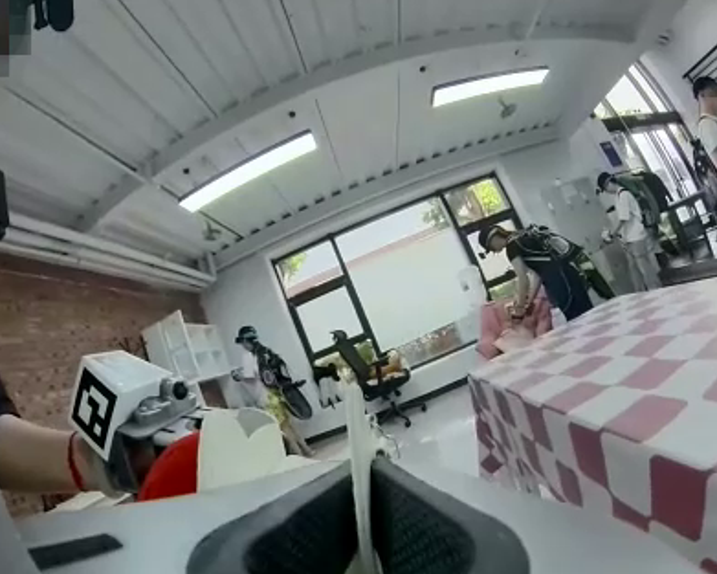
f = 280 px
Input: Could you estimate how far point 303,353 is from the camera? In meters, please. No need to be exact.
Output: 3.67 m
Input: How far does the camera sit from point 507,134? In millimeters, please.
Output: 3569 mm
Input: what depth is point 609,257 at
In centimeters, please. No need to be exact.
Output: 279 cm
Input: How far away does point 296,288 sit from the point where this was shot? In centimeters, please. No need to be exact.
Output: 400 cm
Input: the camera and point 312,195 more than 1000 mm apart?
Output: yes
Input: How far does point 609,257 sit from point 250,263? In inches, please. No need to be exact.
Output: 192 in
